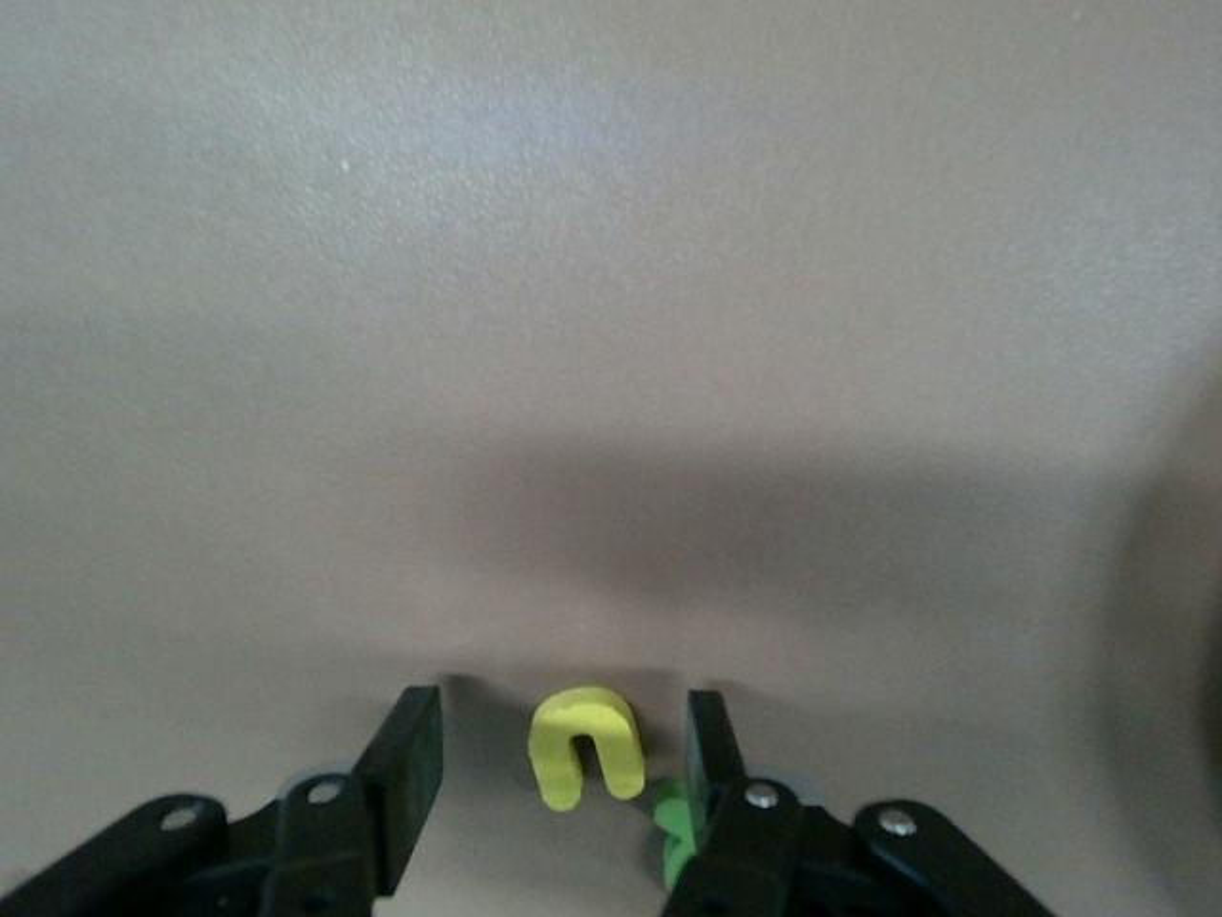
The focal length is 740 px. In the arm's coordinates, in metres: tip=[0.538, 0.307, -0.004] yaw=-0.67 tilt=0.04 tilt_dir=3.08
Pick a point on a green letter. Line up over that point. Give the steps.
Green letter: at (673, 831)
Where the gripper would land: (567, 730)
Error right in the picture ≈ 0.023 m
Error up in the picture ≈ -0.021 m
Picture right, in the arm's axes = (cos(yaw), sin(yaw)) = (cos(-0.67), sin(-0.67)) = (0.784, -0.621)
Picture up, in the arm's axes = (-sin(yaw), cos(yaw)) = (0.621, 0.784)
Move = error right * picture right + error up * picture up = 0.023 * (0.784, -0.621) + (-0.021) * (0.621, 0.784) = (0.005, -0.031) m
Goal = tip + move = (0.538, 0.307) + (0.005, -0.031) = (0.543, 0.276) m
Length of the move = sqrt(0.005^2 + (-0.031)^2) = 0.031 m
Lined up already (within 0.02 m)? 0.031 >= 0.02, so no
